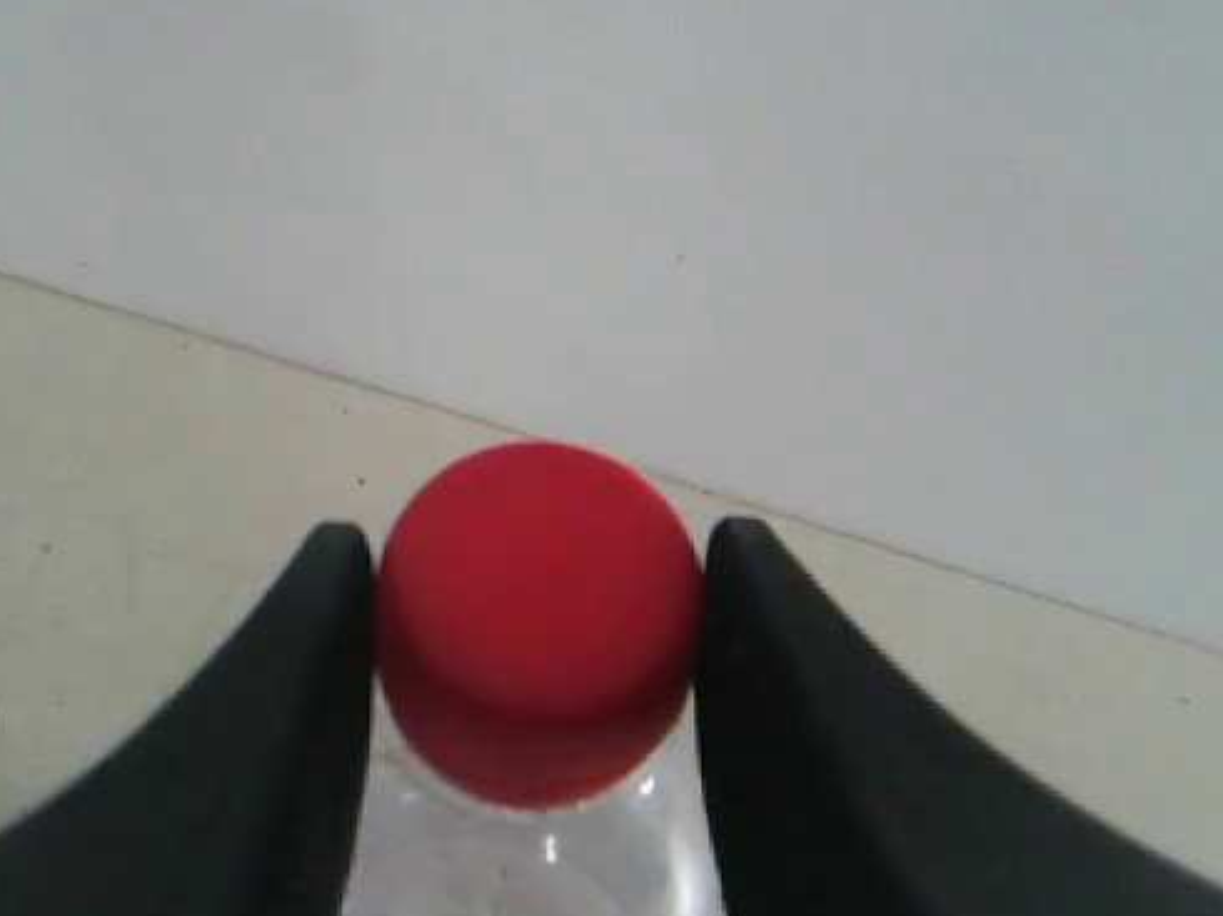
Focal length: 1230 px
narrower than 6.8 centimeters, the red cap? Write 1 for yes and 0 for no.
1
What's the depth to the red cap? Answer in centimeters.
11 centimeters
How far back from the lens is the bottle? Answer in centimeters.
11 centimeters
